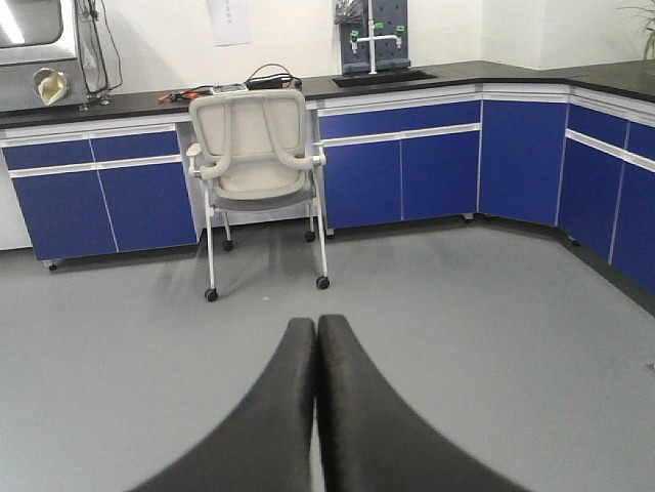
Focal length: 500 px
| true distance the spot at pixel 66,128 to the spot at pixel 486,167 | 197.4 centimeters. |
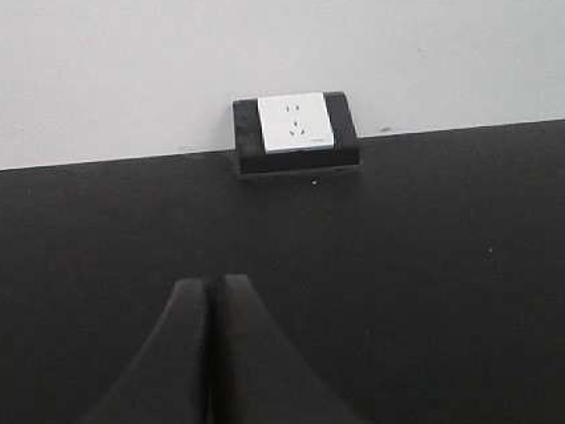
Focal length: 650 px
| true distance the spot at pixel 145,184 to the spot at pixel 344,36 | 31.0 centimeters. |
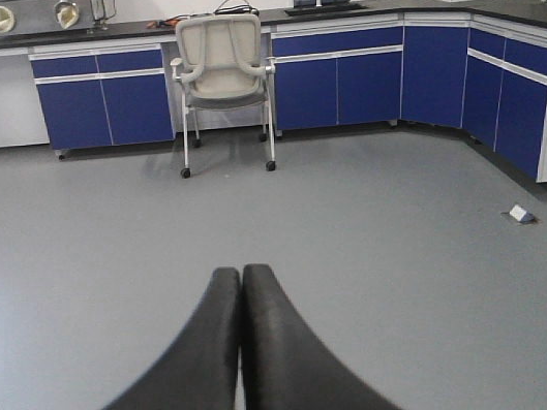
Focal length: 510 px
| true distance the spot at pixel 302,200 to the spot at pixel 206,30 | 96.7 centimeters. |
